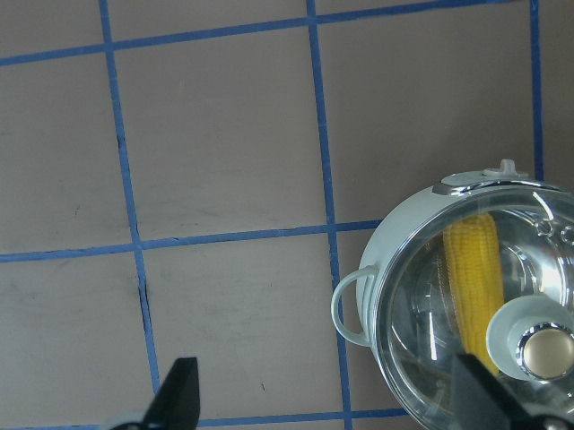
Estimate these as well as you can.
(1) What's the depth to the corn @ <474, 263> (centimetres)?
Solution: 39.2cm
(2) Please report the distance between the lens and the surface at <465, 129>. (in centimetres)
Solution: 47.1cm
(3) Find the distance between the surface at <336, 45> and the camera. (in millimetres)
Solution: 469mm
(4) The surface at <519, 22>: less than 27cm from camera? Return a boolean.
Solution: False
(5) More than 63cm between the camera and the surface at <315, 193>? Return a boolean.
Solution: False
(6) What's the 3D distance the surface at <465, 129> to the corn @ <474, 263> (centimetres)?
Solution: 16.5cm
